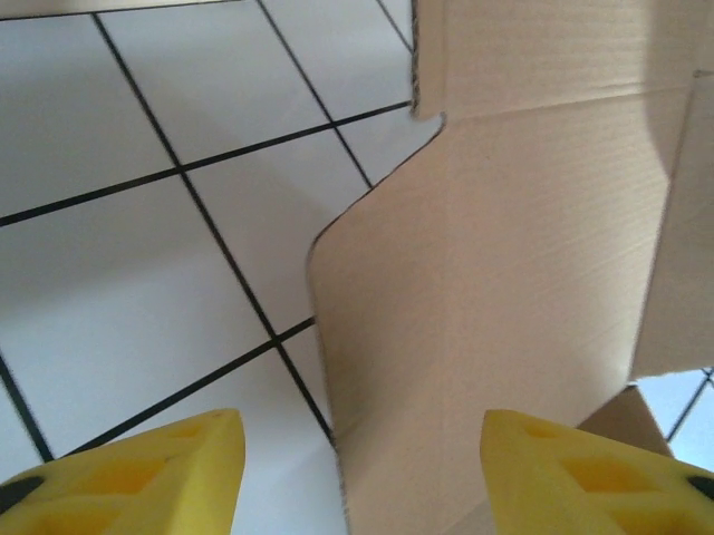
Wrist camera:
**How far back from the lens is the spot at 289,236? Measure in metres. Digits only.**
0.238

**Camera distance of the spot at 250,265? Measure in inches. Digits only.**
8.8

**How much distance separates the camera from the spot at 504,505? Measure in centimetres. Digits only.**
8.1

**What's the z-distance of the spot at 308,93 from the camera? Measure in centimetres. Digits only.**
27.5

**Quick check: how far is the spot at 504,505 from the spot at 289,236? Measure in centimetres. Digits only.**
18.0

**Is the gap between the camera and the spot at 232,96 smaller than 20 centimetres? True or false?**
False

